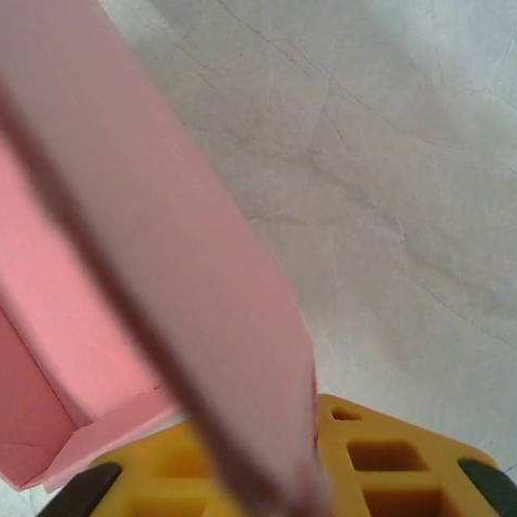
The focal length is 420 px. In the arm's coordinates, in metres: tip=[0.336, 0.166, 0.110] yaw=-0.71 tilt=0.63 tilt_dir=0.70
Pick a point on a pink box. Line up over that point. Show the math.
Pink box: pixel (47, 387)
Spot straight below the gripper: (263, 373)
Error right in the picture ≈ -0.089 m
Error up in the picture ≈ -0.003 m
Picture right, in the arm's axes = (cos(yaw), sin(yaw)) = (cos(-0.71), sin(-0.71)) = (0.758, -0.652)
Picture up, in the arm's axes = (-sin(yaw), cos(yaw)) = (0.652, 0.758)
Move = error right · picture right + error up · picture up = -0.089 · (0.758, -0.652) + (-0.003) · (0.652, 0.758) = (-0.069, 0.056) m
Goal = tip + move = (0.336, 0.166) + (-0.069, 0.056) = (0.267, 0.222) m
Length of the move = √((-0.069)² + 0.056²) = 0.089 m
Lined up before the move (within 0.02 m)? 0.089 ≥ 0.02, so no
